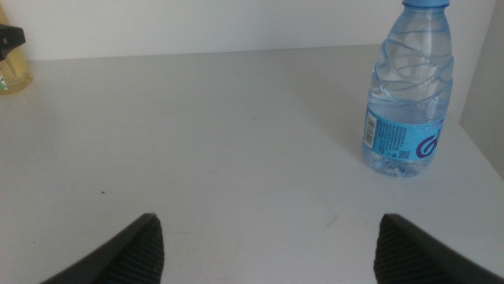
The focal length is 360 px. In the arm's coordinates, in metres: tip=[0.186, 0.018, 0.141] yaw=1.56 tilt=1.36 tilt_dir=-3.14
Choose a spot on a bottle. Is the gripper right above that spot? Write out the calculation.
Bottle: at (412, 81)
Going straight down, the gripper lands: below the picture
Error right in the picture ≈ 0.117 m
Error up in the picture ≈ 0.179 m
Picture right, in the arm's axes = (cos(yaw), sin(yaw)) = (cos(1.56), sin(1.56)) = (0.011, 1.000)
Picture up, in the arm's axes = (-sin(yaw), cos(yaw)) = (-1.000, 0.011)
Move = error right × picture right + error up × picture up = 0.117 × (0.011, 1.000) + 0.179 × (-1.000, 0.011) = (-0.178, 0.119) m
Goal = tip + move = (0.186, 0.018) + (-0.178, 0.119) = (0.008, 0.137) m
Distance to move = √((-0.178)² + 0.119²) = 0.214 m
Lined up (within 0.02 m)? 0.214 ≥ 0.02, so no
